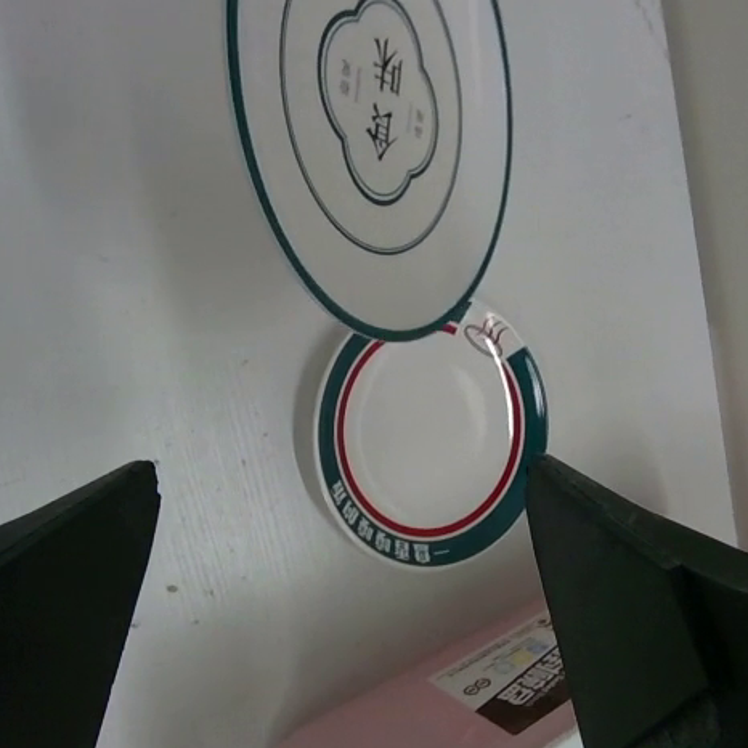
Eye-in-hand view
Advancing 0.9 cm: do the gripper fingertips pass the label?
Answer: No.
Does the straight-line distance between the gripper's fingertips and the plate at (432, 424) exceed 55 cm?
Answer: No.
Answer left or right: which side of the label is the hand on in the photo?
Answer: left
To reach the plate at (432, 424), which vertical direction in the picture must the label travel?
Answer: up
